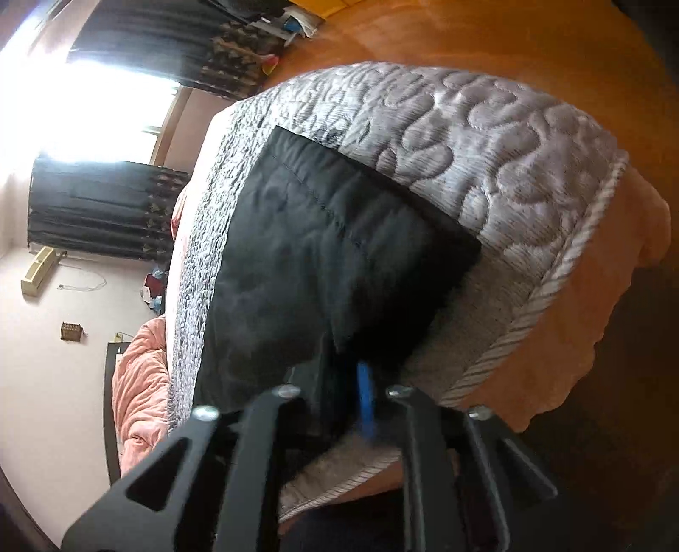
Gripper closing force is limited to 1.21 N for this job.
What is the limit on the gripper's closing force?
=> 1.21 N
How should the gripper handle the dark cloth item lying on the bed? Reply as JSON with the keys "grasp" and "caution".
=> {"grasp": "pinch a folded edge gently and lift slowly", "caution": "avoid catching the bedding underneath"}
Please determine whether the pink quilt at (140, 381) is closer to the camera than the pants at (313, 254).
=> Nope.
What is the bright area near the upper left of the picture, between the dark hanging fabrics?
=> It is a window with daylight coming through.
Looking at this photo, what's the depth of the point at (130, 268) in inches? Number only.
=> 104.7
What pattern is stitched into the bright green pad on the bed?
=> The pad is grey, with a curvy quilted pattern.
